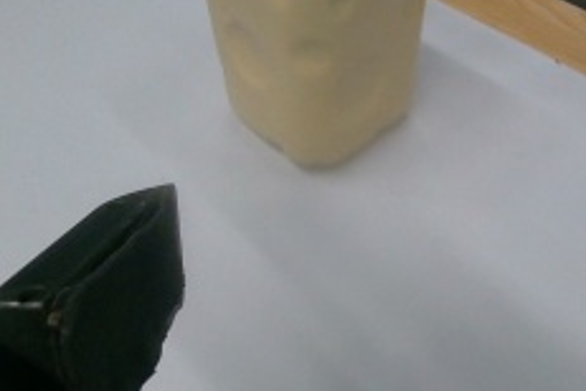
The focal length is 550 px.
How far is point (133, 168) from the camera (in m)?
0.290
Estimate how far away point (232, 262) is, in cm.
25.5
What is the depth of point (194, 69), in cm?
34.1
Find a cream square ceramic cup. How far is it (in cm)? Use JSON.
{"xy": [315, 34], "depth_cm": 21.9}
